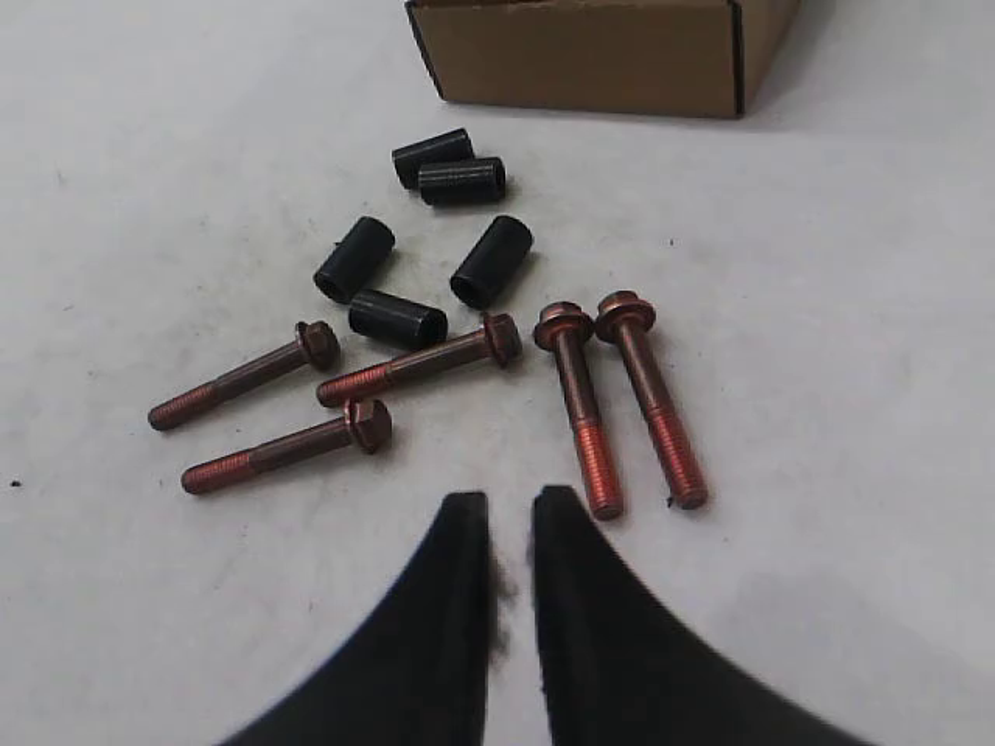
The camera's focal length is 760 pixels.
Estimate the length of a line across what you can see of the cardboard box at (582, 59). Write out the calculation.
Real size ≈ 15.7 cm
Endpoints: (425, 59), (771, 59)
Size in pixels = 771 − 425 = 346 px
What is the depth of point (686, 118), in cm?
32.4
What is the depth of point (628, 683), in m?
0.074
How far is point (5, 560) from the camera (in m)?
0.266
